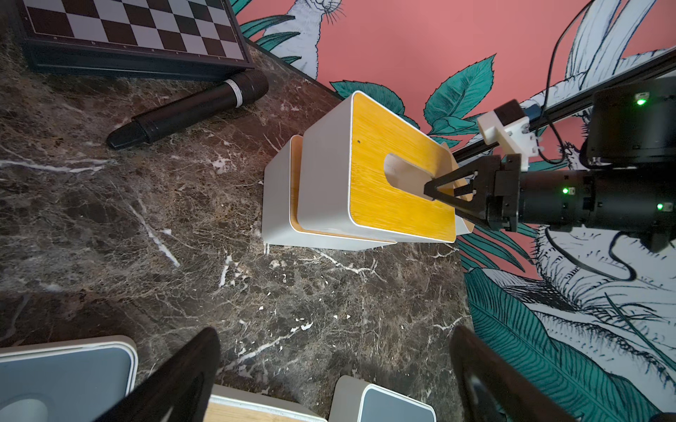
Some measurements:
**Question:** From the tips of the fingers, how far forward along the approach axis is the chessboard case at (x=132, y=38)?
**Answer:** About 0.278 m along the axis.

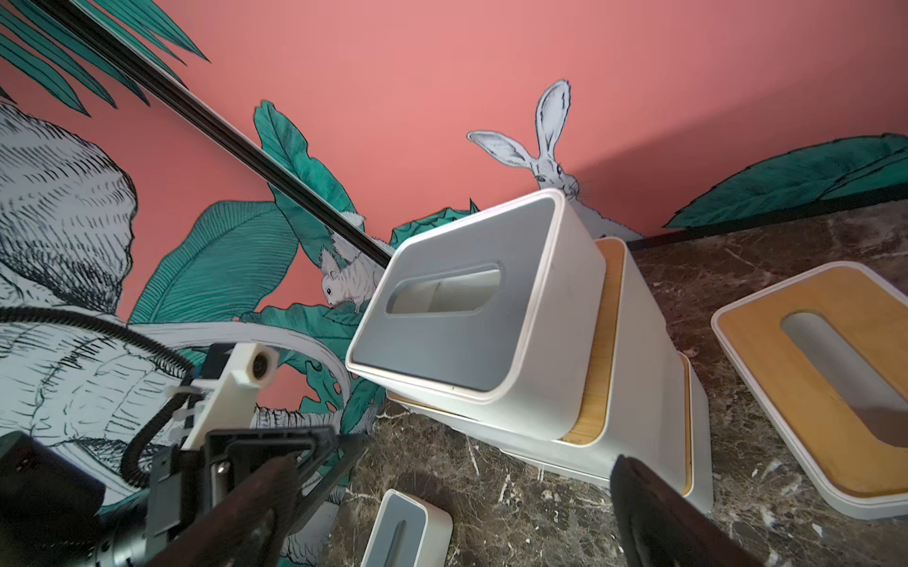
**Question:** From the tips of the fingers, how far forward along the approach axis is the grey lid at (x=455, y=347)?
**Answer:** About 0.082 m along the axis.

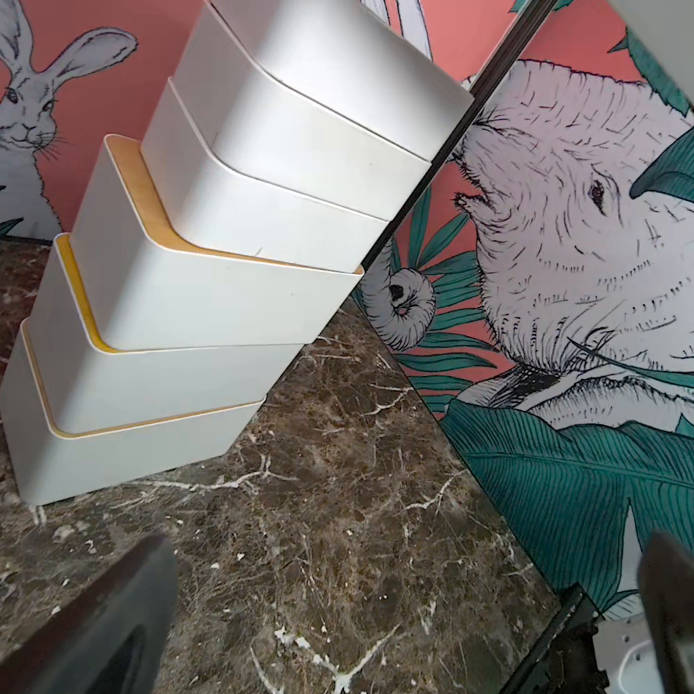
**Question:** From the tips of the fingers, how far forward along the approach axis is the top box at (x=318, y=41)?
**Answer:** About 0.250 m along the axis.

